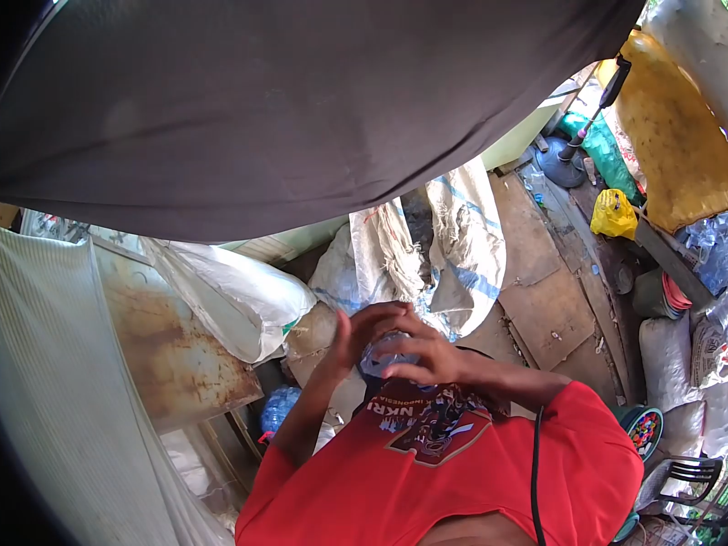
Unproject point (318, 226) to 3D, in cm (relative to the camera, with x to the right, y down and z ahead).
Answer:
(-22.6, -22.4, 134.6)

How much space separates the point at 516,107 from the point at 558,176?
972mm

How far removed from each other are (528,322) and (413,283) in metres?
0.780

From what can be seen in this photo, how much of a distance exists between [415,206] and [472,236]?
367 mm

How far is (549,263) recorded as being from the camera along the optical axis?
1320 mm

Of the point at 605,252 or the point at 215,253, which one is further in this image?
the point at 605,252

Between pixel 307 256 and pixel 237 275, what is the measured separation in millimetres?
736

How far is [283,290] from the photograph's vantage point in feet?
3.460

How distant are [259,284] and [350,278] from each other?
46.7 cm

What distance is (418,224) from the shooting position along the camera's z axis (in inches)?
51.31

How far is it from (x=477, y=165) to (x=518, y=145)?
704 mm

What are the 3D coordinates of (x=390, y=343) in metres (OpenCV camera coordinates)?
(0.029, 0.081, 0.314)

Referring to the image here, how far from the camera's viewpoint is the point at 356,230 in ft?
3.133

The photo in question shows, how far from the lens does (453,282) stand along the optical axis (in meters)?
1.116

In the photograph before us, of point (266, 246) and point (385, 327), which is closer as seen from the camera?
point (385, 327)

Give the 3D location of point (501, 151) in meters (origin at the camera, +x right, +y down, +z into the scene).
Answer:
(0.737, -0.664, 1.287)

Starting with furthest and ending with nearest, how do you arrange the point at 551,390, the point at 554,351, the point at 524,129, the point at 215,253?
1. the point at 554,351
2. the point at 524,129
3. the point at 215,253
4. the point at 551,390

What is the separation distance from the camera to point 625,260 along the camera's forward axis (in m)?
1.240

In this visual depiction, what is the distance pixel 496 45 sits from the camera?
1.622 ft

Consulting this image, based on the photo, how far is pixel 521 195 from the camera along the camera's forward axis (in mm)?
1404

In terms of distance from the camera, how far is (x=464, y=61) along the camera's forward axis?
518mm

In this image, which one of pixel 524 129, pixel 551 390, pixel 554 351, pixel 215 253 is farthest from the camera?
pixel 554 351

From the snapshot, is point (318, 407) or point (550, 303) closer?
point (318, 407)
